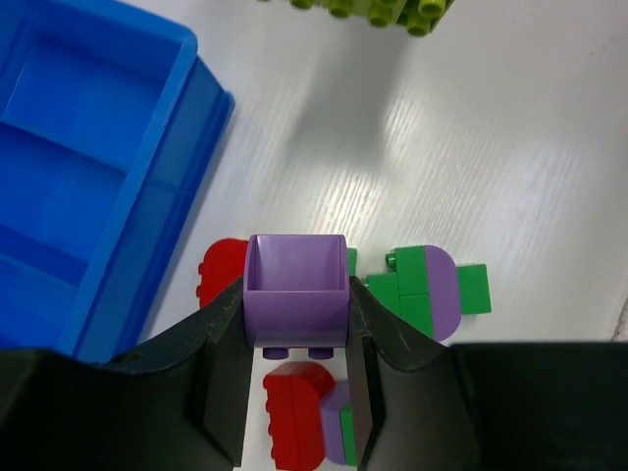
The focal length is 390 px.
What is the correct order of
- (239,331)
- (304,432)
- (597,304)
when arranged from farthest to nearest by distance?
(597,304), (304,432), (239,331)

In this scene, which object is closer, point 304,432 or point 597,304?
point 304,432

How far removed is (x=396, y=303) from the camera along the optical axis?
250 millimetres

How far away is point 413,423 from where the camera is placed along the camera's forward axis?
5.5 cm

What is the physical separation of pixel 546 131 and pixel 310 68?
18.1cm

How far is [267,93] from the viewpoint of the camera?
0.987 feet

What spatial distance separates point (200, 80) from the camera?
24.8 centimetres

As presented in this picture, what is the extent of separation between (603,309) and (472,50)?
0.209 m

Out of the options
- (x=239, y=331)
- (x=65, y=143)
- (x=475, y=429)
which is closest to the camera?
(x=475, y=429)

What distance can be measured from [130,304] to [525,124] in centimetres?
31.2

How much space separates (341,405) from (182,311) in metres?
0.144

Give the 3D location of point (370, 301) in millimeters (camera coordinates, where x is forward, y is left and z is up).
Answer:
(113, -15, -19)

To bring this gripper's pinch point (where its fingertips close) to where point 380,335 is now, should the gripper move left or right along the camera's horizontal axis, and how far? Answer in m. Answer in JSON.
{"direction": "right", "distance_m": 0.021}

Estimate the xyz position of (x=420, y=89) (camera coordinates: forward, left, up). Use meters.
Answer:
(0.288, -0.077, 0.110)

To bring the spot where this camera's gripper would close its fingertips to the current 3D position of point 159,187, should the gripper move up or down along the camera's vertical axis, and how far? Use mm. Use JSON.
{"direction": "up", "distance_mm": 50}

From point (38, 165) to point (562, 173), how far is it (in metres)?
0.408

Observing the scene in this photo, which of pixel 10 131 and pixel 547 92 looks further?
pixel 10 131

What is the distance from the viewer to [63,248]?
0.304m

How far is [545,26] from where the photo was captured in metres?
0.281

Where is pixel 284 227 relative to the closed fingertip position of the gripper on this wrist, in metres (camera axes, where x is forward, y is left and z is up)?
(0.144, 0.019, 0.025)

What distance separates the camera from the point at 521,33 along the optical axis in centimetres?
28.3

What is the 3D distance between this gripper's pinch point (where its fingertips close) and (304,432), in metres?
0.144

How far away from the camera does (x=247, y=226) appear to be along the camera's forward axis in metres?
0.296

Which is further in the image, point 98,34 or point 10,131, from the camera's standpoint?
point 10,131

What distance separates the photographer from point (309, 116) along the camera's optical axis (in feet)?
0.971

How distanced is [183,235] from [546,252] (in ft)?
0.883

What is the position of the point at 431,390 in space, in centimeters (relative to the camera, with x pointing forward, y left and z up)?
(4.6, -1.4, -1.8)
